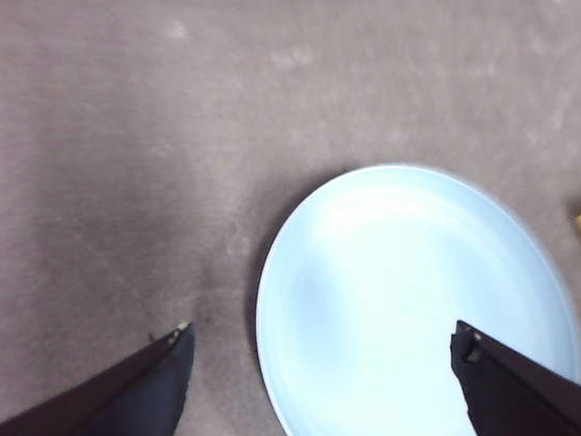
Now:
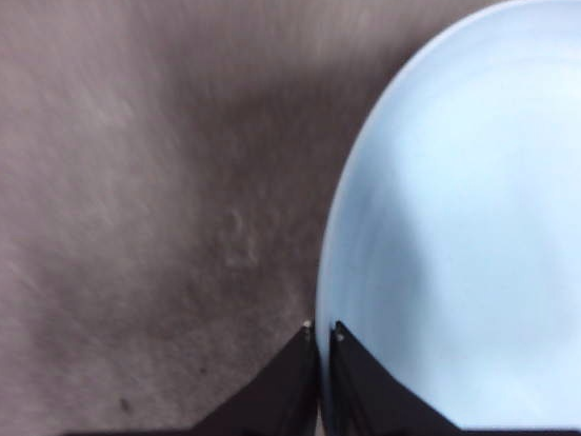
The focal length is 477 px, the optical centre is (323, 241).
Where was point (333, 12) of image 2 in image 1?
[303, 110]
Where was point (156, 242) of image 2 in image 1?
[177, 230]
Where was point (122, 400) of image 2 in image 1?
[144, 334]
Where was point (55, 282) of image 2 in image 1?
[99, 247]
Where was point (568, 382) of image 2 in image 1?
[433, 344]
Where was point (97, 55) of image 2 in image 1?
[144, 102]
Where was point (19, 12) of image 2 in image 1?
[87, 61]
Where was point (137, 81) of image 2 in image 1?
[172, 125]
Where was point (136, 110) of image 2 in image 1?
[170, 143]
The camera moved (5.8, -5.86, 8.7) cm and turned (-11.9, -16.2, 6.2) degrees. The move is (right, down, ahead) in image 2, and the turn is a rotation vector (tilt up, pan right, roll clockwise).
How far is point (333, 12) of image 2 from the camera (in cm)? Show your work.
Match in image 1: (303, 110)
Lens distortion: small
Without the rotation = (303, 110) rotated by (11.9, 16.2, -6.2) degrees = (423, -15)
Shift in x = 423 − 333 = 90 px
Pixels from centre = 423 − 323 = 100 px
Depth = (focal length × move right − pixels from centre × move ahead) ÷ shift = (477 × 5.8 − 100 × 8.7) ÷ 90 = (2766.6 − 870) ÷ 90 = 1896.6 ÷ 90 = 21.1 cm
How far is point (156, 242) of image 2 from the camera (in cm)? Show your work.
Match in image 1: (177, 230)
Lens distortion: small
Without the rotation = (177, 230) rotated by (11.9, 16.2, -6.2) degrees = (309, 140)
Shift in x = 309 − 156 = 153 px
Pixels from centre = 309 − 323 = -14 px
Depth = (focal length × move right − pixels from centre × move ahead) ÷ shift = (477 × 5.8 − (-14) × 8.7) ÷ 153 = (2766.6 − (-121.8)) ÷ 153 = 2888.4 ÷ 153 = 18.9 cm
